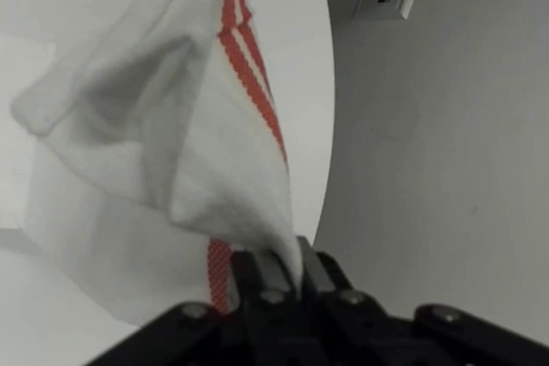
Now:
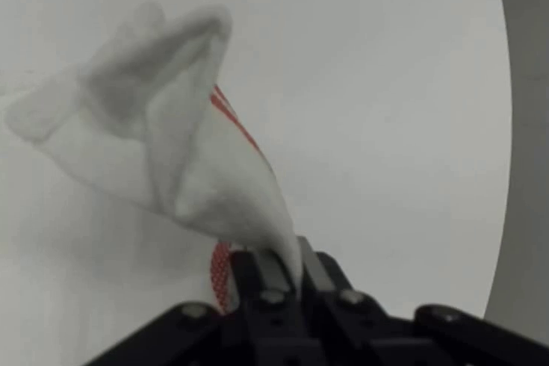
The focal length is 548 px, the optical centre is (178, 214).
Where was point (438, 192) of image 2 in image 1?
hidden
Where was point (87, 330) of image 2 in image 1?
out of view
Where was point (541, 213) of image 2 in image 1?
[386, 207]
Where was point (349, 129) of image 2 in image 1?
hidden
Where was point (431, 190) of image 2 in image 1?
hidden
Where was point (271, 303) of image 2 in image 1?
on the gripper
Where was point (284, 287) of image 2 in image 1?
on the gripper
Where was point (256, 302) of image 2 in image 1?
on the gripper
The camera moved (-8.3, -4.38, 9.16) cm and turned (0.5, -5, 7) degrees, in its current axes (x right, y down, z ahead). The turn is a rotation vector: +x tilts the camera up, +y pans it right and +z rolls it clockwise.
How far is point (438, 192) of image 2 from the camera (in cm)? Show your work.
Same point in image 1: hidden, so can't triangulate
Estimated depth ≈ 43.3 cm
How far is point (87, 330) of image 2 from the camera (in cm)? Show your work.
Same point in image 1: out of view, so can't triangulate
Estimated depth ≈ 33.4 cm
